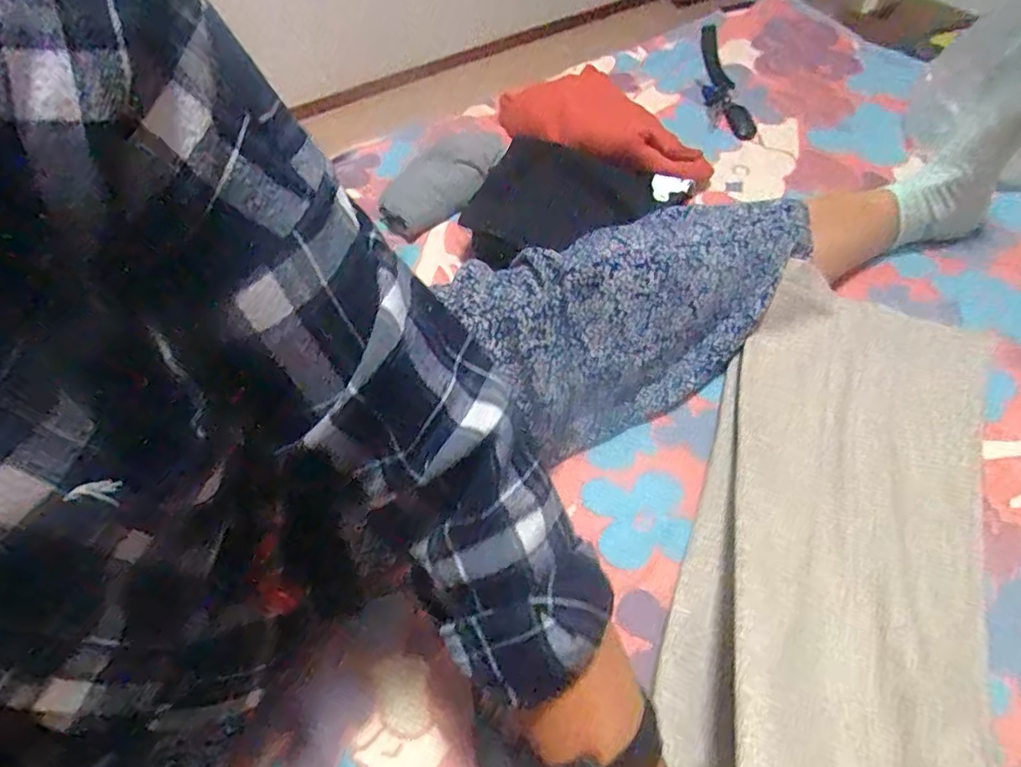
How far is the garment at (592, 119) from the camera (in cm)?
73.0
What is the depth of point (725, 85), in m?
0.800
